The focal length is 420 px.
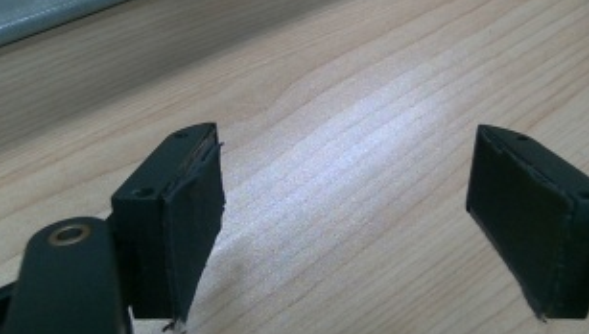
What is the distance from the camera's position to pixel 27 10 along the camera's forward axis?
16.9cm

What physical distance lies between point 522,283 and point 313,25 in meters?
0.142

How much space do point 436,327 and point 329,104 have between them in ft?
0.304

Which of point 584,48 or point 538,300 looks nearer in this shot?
point 538,300

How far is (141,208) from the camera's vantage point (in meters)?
0.073

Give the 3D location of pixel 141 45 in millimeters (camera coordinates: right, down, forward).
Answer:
(-63, -50, 174)

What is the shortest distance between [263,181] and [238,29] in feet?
0.237

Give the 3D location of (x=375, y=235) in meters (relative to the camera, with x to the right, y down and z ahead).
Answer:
(0.029, 0.025, 0.150)

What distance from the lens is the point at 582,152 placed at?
0.572ft

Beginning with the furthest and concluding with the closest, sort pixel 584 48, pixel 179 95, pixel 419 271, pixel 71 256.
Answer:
1. pixel 584 48
2. pixel 179 95
3. pixel 419 271
4. pixel 71 256

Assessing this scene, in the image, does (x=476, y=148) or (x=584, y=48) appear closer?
(x=476, y=148)

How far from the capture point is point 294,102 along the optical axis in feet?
0.559

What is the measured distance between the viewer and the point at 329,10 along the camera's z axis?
0.193m

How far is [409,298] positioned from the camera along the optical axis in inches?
5.58

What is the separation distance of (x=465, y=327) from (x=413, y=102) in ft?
0.298

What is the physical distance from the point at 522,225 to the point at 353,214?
0.074 m

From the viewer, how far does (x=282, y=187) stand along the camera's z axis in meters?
0.155

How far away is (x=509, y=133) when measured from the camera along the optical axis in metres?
0.097

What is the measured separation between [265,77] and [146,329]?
102mm

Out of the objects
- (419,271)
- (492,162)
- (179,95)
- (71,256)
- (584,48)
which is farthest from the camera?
(584,48)

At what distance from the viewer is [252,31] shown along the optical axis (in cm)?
18.3

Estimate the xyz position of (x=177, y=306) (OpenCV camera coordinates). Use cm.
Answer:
(-2.2, 2.6, 7.9)

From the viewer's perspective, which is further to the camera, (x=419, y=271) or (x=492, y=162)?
(x=419, y=271)
